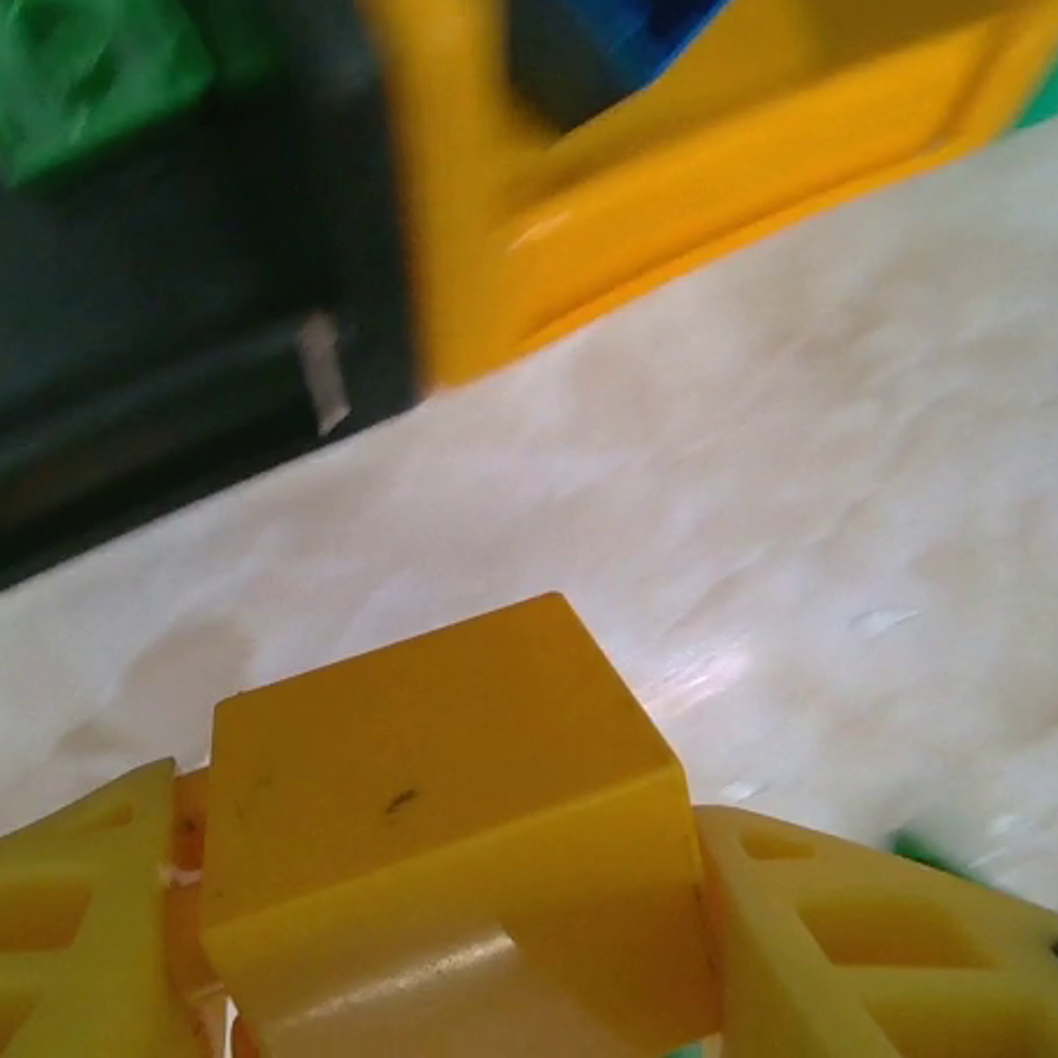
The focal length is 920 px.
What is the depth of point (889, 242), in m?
0.203
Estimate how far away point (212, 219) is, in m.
0.160
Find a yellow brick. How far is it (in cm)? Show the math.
Location: (456, 861)
Opposite edges: (208, 832), (692, 825)
Size in the image = √((692 − 208)² + (832 − 825)²) = 484 px
Real size ≈ 4.0 cm
Distance from the camera = focal length × real size / size in the image = 920 × 4.0 / 484 = 7.6 cm
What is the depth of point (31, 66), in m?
0.130
